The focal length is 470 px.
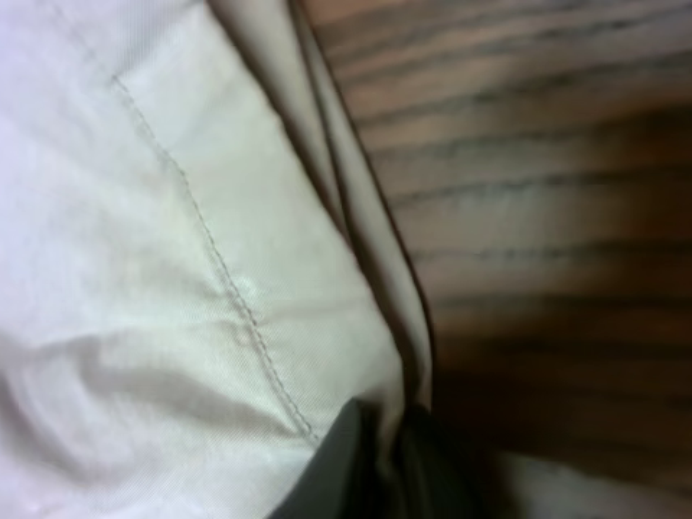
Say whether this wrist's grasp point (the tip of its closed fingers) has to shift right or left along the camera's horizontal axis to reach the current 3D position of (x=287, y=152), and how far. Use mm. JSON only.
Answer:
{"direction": "left", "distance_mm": 19}

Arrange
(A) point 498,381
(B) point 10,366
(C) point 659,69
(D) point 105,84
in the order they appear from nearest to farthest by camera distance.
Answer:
(C) point 659,69
(A) point 498,381
(D) point 105,84
(B) point 10,366

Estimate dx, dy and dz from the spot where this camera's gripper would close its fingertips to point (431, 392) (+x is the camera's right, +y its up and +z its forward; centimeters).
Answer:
(1.0, 0.7, 0.2)

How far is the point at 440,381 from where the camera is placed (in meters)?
0.10

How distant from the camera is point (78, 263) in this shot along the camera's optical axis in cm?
13.4

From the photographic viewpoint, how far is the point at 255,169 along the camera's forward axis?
3.99 inches

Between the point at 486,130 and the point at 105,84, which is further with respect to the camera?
the point at 105,84

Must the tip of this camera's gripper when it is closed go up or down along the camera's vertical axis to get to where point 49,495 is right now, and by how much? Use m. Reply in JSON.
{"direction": "down", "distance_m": 0.043}

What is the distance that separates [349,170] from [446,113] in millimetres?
22

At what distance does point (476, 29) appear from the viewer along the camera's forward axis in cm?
7.8

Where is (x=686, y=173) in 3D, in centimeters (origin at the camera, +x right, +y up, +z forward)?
(5.3, 1.3, 6.9)

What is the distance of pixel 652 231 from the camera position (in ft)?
0.24

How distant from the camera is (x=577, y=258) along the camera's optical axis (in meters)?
0.08

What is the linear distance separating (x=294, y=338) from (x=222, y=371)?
23mm

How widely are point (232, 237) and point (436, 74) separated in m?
0.06

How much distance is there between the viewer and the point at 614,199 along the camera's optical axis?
0.243ft

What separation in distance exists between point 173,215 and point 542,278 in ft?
0.27

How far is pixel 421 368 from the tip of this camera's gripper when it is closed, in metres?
0.01

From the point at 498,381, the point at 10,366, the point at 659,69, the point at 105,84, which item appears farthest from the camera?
the point at 10,366

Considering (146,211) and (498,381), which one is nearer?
(498,381)

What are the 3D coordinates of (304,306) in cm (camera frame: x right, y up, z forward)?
(-0.9, -1.0, 10.2)

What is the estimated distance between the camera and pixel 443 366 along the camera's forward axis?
0.10 metres

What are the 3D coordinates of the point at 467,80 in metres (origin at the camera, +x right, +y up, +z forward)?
(0.021, 0.031, 0.080)

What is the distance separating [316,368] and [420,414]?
0.089 ft

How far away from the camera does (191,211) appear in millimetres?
111

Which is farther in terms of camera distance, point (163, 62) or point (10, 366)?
point (10, 366)

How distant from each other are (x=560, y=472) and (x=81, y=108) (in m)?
0.14
